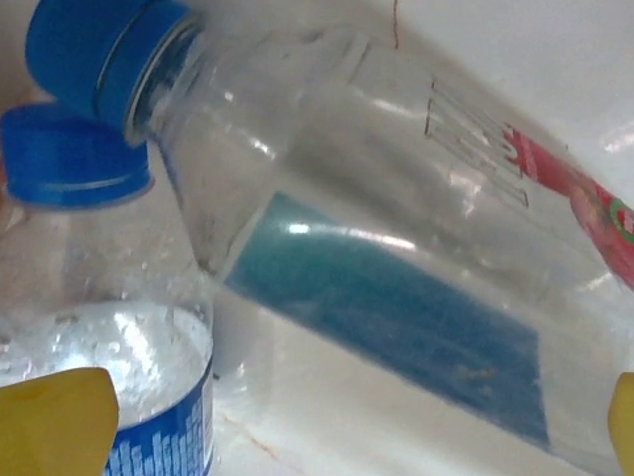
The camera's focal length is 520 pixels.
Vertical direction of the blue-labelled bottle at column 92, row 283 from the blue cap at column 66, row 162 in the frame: down
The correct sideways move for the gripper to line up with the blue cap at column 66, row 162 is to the left.
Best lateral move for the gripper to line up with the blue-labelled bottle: left.
